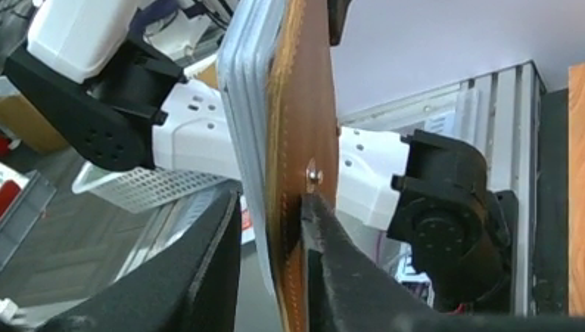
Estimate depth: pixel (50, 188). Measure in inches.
148.2 in.
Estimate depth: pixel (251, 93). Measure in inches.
4.6 in.
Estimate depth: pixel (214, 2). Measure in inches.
30.9 in.
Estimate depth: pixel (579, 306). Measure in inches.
19.5 in.
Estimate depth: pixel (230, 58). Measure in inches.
4.5 in.
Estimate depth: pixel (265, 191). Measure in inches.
5.0 in.
